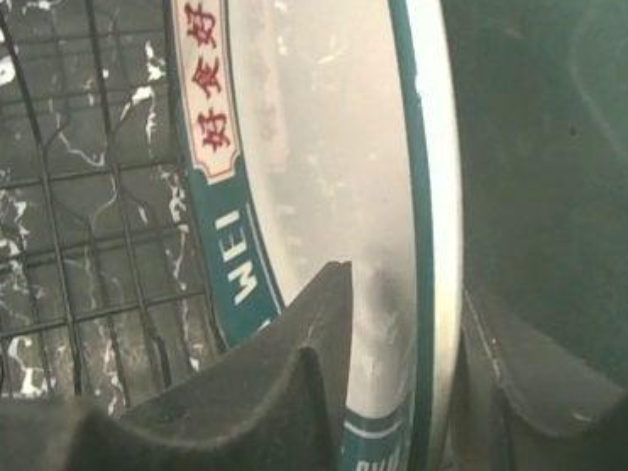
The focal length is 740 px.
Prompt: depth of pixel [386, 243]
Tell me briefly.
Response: Close to 16.2 cm.

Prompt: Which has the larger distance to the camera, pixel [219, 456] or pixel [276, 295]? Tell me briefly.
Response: pixel [276, 295]

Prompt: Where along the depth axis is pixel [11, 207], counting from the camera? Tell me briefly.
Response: It's roughly 44.7 cm from the lens.

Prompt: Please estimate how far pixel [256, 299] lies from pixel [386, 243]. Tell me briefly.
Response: Around 8.8 cm, point to point.

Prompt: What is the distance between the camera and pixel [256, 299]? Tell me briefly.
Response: It's roughly 24.1 cm from the lens.

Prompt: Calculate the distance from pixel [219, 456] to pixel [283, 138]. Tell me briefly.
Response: The distance is about 16.6 cm.

